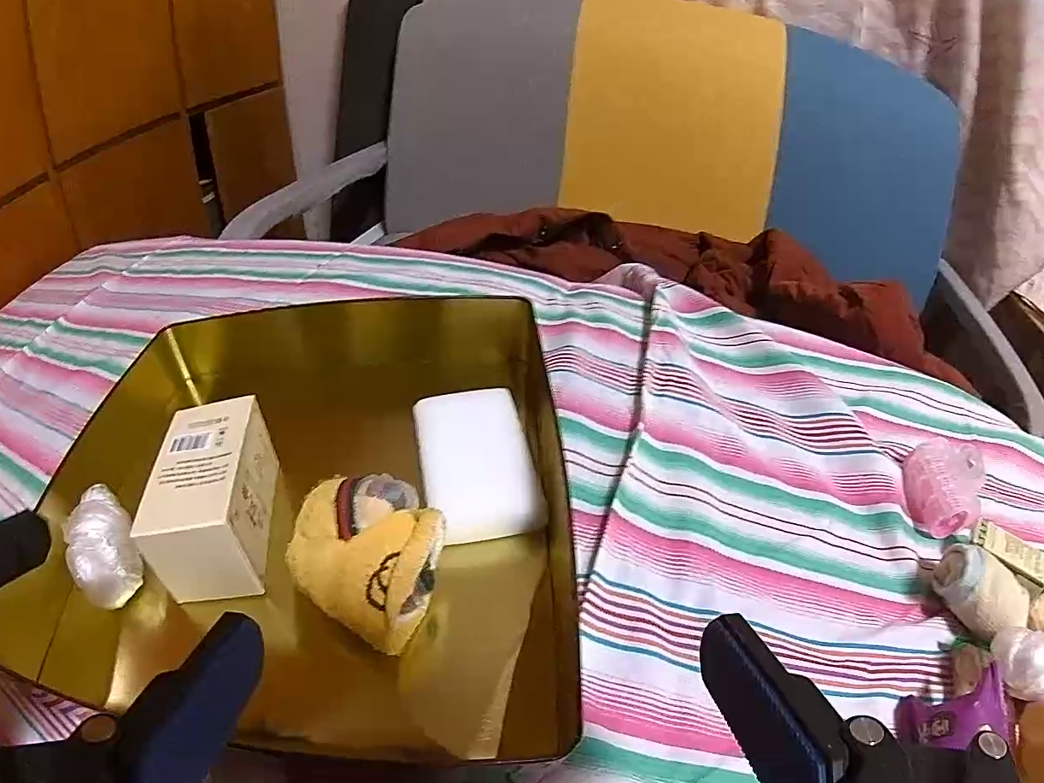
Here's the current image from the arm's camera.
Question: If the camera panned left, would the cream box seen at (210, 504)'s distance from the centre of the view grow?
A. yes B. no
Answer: B.

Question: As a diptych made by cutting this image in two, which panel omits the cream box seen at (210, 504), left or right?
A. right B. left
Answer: A.

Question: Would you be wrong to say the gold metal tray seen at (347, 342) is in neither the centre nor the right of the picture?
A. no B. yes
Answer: A.

